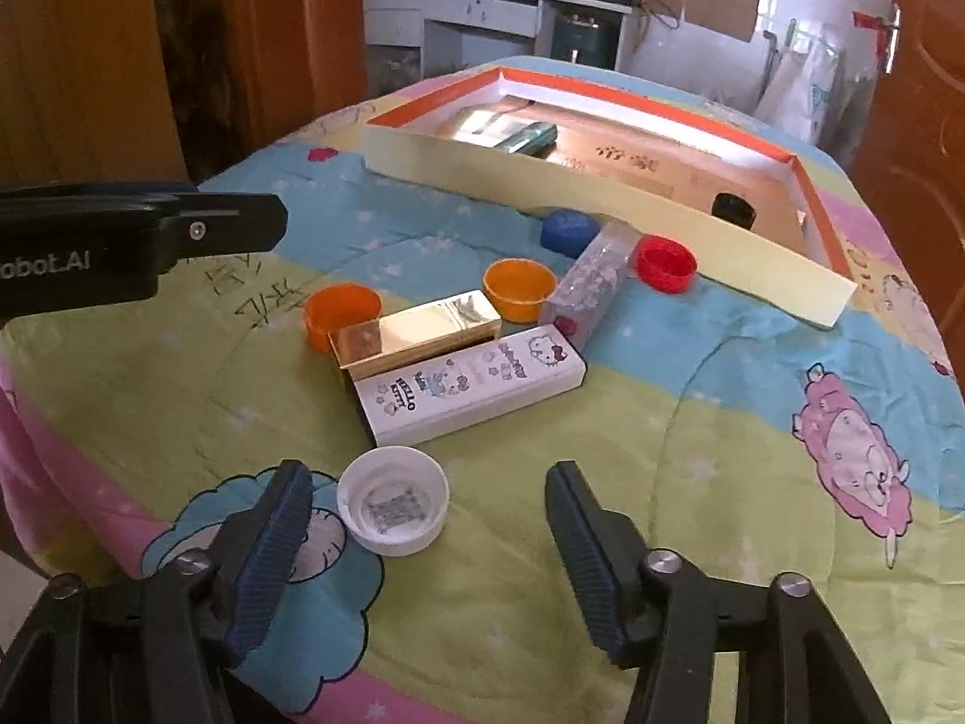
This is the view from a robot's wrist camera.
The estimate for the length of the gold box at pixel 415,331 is 5.9 cm.
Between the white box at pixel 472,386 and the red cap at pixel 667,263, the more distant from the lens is the red cap.
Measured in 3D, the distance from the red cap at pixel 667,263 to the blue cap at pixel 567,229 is 5.4 cm.
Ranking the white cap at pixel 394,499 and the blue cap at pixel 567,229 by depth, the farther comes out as the blue cap.
